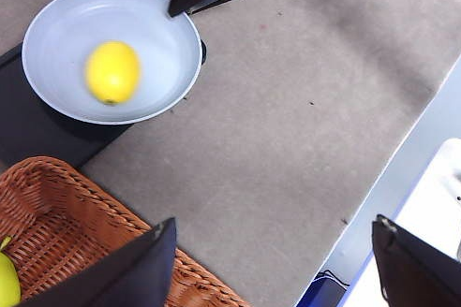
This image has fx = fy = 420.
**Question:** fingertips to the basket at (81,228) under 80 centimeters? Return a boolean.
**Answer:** true

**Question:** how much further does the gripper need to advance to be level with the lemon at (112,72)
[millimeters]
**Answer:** 373 millimeters

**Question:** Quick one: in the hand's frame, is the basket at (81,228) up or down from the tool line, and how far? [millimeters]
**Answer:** down by 165 millimeters

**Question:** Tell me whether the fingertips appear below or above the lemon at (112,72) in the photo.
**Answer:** below

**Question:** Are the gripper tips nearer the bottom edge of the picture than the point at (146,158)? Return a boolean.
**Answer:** true

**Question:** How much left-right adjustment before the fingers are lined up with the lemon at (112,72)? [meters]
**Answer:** left by 0.187 meters

